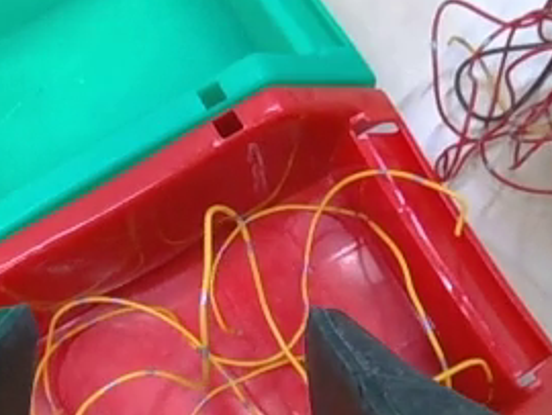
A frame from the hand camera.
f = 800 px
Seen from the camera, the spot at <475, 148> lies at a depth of 0.306 m.
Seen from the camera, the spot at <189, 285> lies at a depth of 0.296 m.
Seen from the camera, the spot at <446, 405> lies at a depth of 0.096 m.
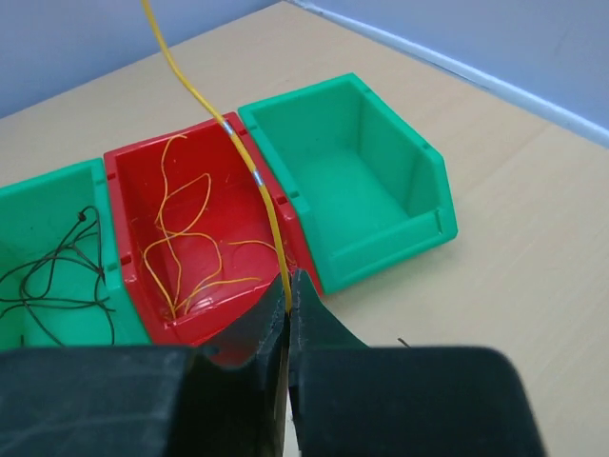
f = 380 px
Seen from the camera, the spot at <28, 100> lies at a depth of 0.560 m.
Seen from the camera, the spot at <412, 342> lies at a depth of 0.283 m.
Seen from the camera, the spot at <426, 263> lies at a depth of 0.325 m.
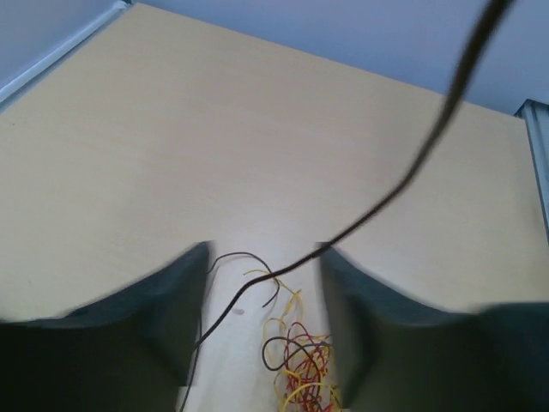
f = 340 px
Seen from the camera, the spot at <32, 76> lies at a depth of 0.465 m.
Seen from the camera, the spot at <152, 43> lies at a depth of 0.536 m.
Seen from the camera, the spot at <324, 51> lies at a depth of 0.589 m.
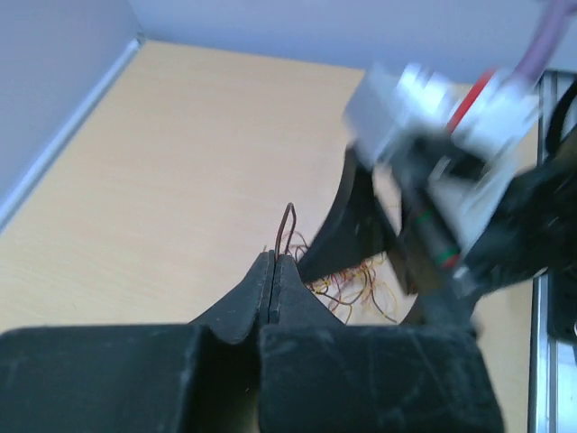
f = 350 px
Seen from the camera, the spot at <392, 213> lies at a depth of 0.467 m.
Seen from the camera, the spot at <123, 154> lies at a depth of 0.559 m.
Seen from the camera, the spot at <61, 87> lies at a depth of 0.585 m.
